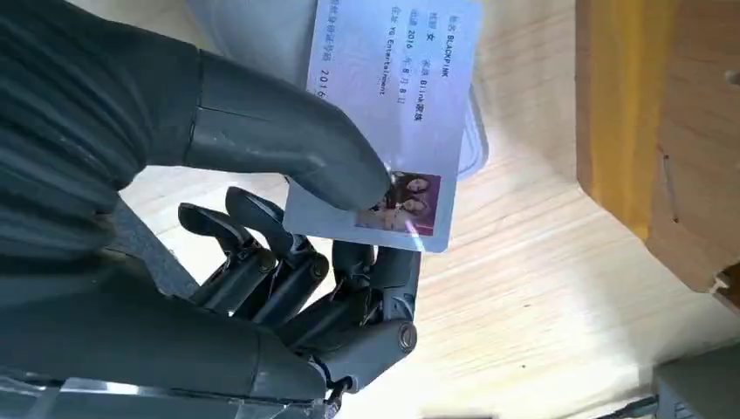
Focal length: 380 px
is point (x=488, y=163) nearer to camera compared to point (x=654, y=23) Nope.
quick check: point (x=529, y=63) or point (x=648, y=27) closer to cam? Point (x=648, y=27).
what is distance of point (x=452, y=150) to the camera 13.1 centimetres.
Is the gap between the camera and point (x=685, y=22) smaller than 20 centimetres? Yep.
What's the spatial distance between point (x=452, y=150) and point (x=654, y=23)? 9.7 centimetres.
